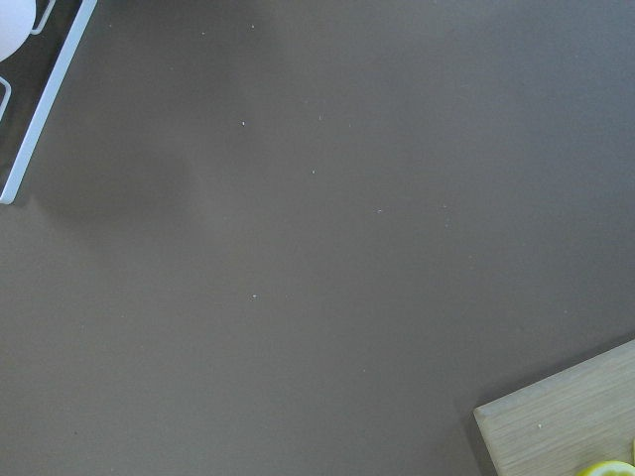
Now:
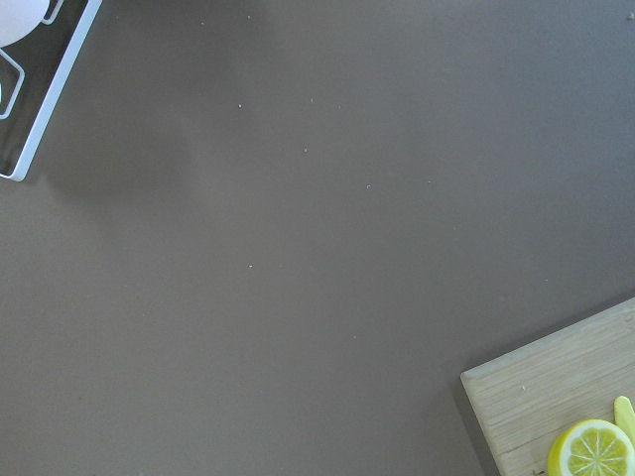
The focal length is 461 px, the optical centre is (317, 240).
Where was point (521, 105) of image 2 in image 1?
[543, 124]
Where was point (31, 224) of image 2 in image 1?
[21, 249]
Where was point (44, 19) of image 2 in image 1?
[32, 29]
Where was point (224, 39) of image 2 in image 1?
[226, 50]
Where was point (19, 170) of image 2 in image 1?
[8, 191]
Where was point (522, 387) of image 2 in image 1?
[538, 425]
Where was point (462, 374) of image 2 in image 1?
[476, 410]
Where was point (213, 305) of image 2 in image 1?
[215, 337]
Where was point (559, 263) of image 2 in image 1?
[579, 293]
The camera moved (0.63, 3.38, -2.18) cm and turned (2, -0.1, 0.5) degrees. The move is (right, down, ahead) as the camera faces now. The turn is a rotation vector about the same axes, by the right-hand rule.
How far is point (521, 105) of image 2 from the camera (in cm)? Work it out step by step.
Same point in image 1: (543, 124)
Lens distortion: small
Corrected for the turn = (543, 124) rotated by (-2, 0.1, -0.5) degrees = (541, 139)
Shift in y = 139 - 105 = 34 px
Pixels from centre = 139 - 240 = -101 px
Depth = (focal length × move down - pixels from centre × move ahead) / shift = (461 × 3.38 - (-101) × (-2.18)) / 34 = (1558.18 - 220.18) / 34 = 1338 / 34 = 39.4 cm
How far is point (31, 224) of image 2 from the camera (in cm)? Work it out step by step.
Same point in image 1: (21, 249)
Lens distortion: small
Corrected for the turn = (21, 249) rotated by (-2, 0.1, -0.5) degrees = (22, 268)
Shift in y = 268 - 224 = 44 px
Pixels from centre = 268 - 240 = 28 px
Depth = (focal length × move down - pixels from centre × move ahead) / shift = (461 × 3.38 - 28 × (-2.18)) / 44 = (1558.18 - (-61.04)) / 44 = 1619.22 / 44 = 36.8 cm
